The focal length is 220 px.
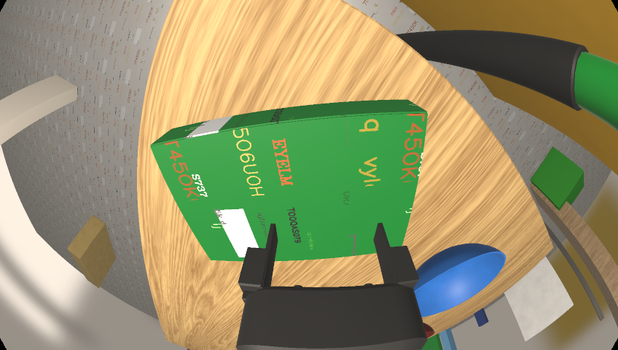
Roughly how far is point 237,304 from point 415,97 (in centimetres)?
41.9

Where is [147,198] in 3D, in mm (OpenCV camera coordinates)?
(-189, 28, 205)

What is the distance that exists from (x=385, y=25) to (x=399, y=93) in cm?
74.2

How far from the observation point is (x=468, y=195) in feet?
0.66

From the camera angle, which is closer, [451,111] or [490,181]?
[451,111]

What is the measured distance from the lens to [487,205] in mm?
213

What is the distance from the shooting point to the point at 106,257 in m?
1.36

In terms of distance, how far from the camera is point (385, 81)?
0.471ft

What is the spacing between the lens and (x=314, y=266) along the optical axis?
0.26 metres

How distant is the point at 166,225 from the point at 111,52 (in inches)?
43.49

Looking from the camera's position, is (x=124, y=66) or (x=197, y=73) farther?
(x=124, y=66)

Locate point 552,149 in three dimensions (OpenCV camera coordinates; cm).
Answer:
(180.4, -18.7, 86.9)

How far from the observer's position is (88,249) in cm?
103.6

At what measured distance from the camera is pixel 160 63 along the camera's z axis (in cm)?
13.1

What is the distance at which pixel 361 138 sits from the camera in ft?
0.43

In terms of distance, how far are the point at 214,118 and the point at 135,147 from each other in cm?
115.8

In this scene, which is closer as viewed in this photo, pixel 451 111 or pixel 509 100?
pixel 451 111
